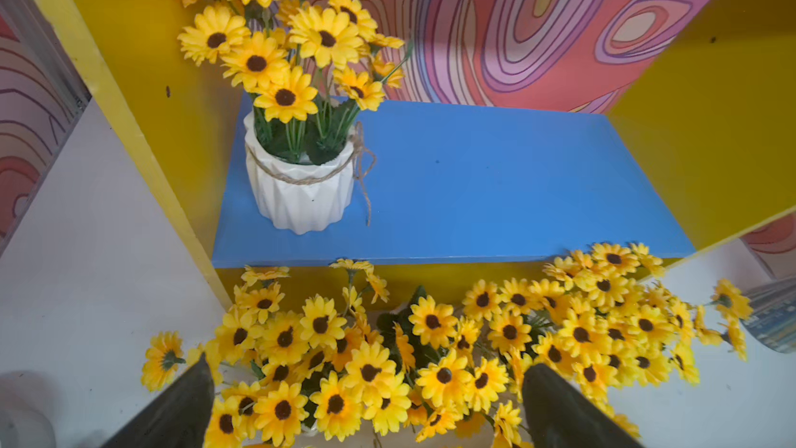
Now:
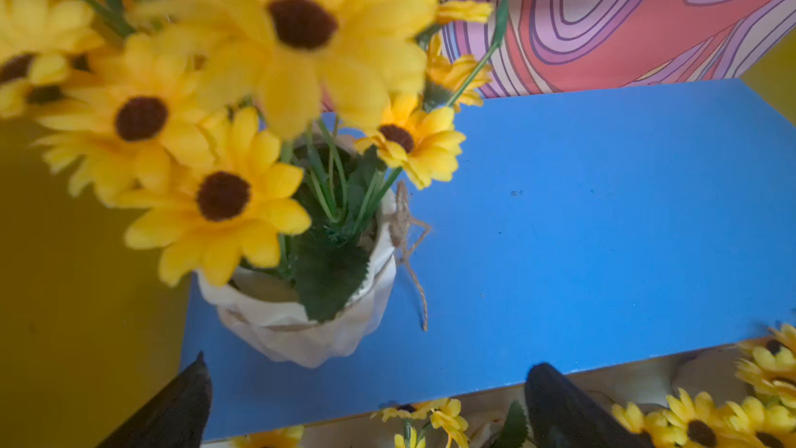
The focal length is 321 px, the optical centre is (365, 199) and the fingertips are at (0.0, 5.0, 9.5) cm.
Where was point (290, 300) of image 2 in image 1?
[298, 164]
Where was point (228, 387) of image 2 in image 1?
[246, 238]
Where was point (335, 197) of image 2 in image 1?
[325, 125]
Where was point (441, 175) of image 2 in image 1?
[372, 107]
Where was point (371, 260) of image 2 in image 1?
[340, 154]
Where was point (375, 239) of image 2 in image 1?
[343, 145]
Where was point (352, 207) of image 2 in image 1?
[333, 130]
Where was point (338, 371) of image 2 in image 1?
[314, 238]
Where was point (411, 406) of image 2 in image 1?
[354, 260]
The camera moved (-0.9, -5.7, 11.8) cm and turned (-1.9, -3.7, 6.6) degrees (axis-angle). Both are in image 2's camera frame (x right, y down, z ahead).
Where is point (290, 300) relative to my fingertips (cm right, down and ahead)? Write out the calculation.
Match in image 1: (298, 164)
Lens distortion: small, but non-square pixels can throw off triangulation
Depth ≈ 10.7 cm
Right of the camera ≈ -2.5 cm
Down from the camera ≈ 3.2 cm
Offset = (right, down, depth) - fingertips = (-2.5, 3.2, 10.7) - (0.0, 5.0, 9.5) = (-2.5, -1.8, 1.2) cm
If I closed now, would that point be between the fingertips? no
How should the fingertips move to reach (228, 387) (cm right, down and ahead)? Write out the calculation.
Match in image 1: (246, 238)
Lens distortion: small
With the camera's turn undone = (246, 238) rotated by (1.9, 3.7, -6.6) degrees = (274, 238)
Parallax in y = 238 - 387 = -149 px
Pixels from centre = 238 - 199 = 39 px
Depth = (focal length × move down - pixels from centre × move ahead) / parallax = (321 × (-5.7) - 39 × 11.8) / (-149) = (-1829.7 - 460.2) / (-149) = -2289.9 / (-149) = 15.4 cm
Right of the camera ≈ -6.6 cm
Down from the camera ≈ 8.5 cm
Offset = (right, down, depth) - fingertips = (-6.6, 8.5, 15.4) - (0.0, 5.0, 9.5) = (-6.6, 3.5, 5.9) cm
If I closed now, would that point be between the fingertips? no
